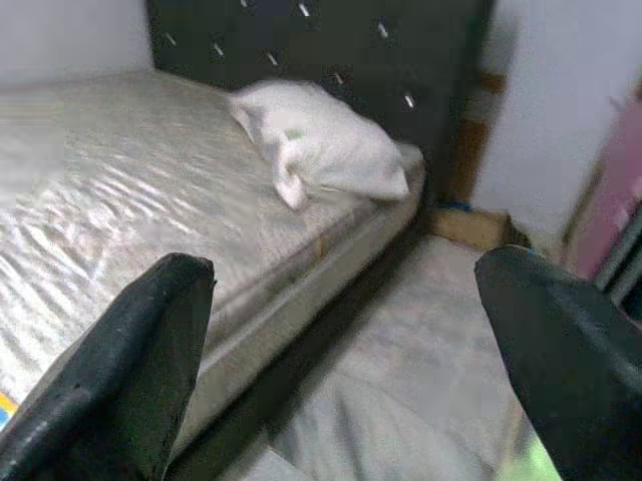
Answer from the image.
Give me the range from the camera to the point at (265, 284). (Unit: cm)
Maybe 73.6cm.
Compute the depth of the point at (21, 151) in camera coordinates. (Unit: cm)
Close to 106.4cm.
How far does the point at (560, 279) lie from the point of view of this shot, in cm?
About 7.7cm.
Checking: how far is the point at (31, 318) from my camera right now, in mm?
Somewhere near 608mm.
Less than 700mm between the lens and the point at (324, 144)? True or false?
False.
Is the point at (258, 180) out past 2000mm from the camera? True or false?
False.
